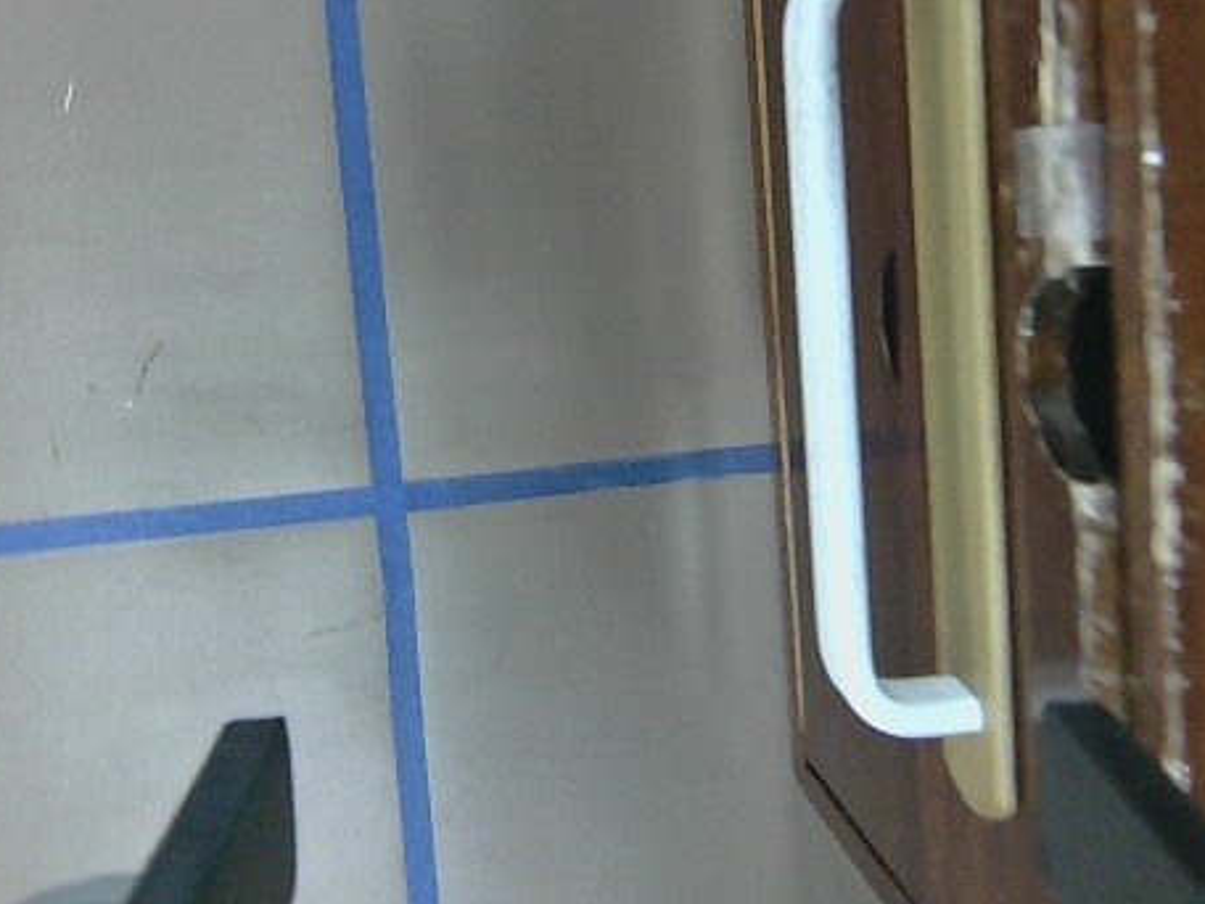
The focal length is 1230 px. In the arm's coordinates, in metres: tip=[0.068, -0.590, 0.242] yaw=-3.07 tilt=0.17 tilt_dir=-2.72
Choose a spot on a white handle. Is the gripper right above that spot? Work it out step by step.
White handle: pixel (934, 704)
Spot straight below the gripper: (484, 435)
Error right in the image ≈ 0.079 m
Error up in the image ≈ -0.035 m
Image right, in the arm's axes = (cos(yaw), sin(yaw)) = (cos(-3.07), sin(-3.07)) = (-0.997, -0.072)
Image up, in the arm's axes = (-sin(yaw), cos(yaw)) = (0.072, -0.997)
Move = error right · image right + error up · image up = 0.079 · (-0.997, -0.072) + (-0.035) · (0.072, -0.997) = (-0.081, 0.029) m
Goal = tip + move = (0.068, -0.590) + (-0.081, 0.029) = (-0.013, -0.561) m
Length of the move = √((-0.081)² + 0.029²) = 0.086 m
Lined up (within 0.02 m)? 0.086 ≥ 0.02, so no
